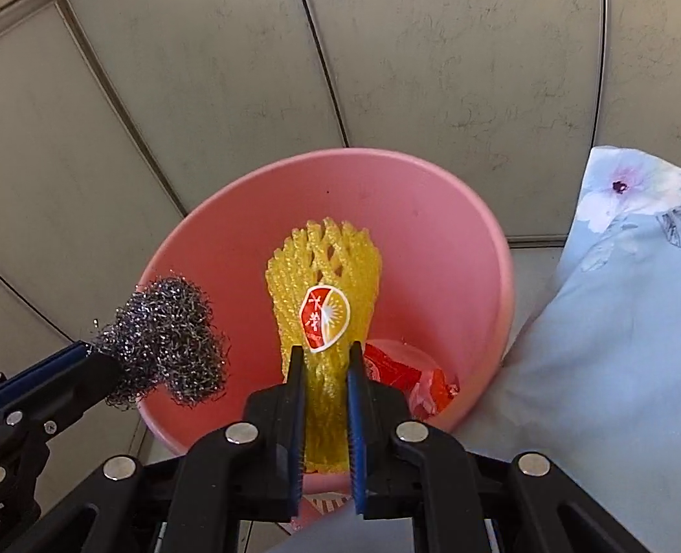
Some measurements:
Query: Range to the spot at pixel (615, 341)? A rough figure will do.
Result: Somewhere near 15 cm.
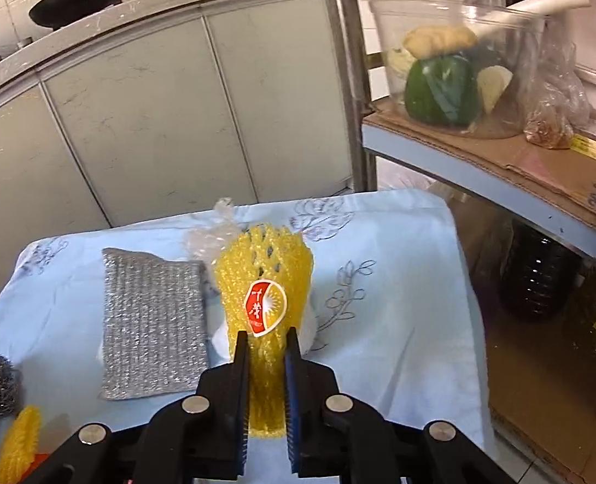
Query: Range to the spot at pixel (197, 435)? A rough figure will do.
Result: Somewhere near 7 cm.
